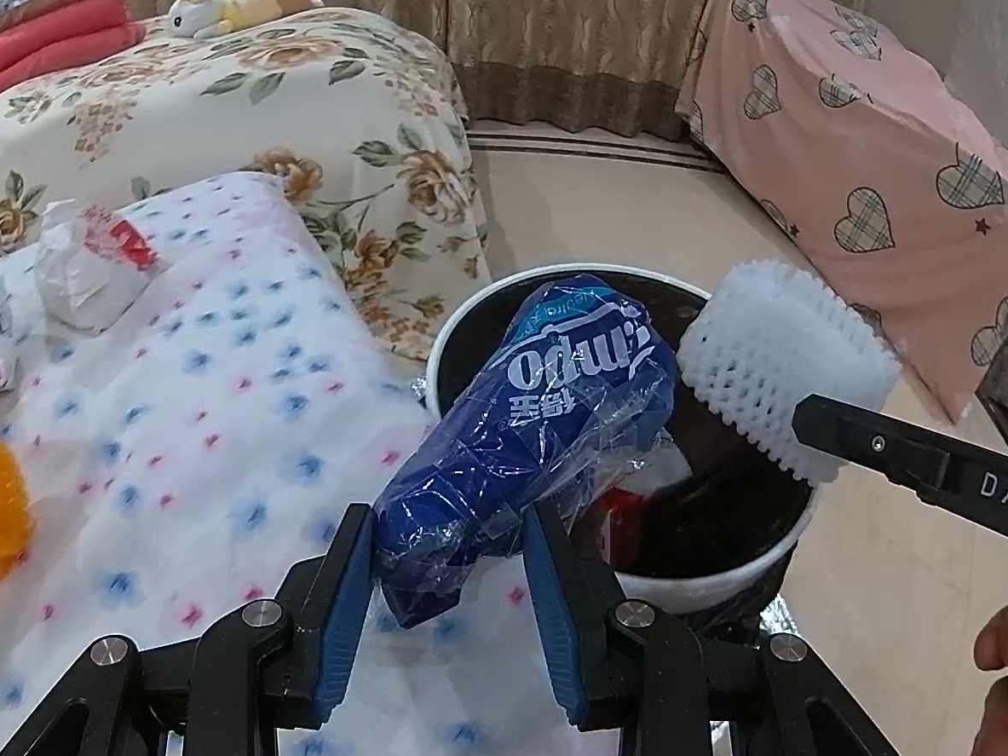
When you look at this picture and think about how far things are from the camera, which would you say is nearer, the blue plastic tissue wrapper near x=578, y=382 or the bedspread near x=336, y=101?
The blue plastic tissue wrapper
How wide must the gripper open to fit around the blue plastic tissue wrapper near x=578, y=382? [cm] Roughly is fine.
4 cm
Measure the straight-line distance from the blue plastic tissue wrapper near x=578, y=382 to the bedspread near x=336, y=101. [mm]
784 mm
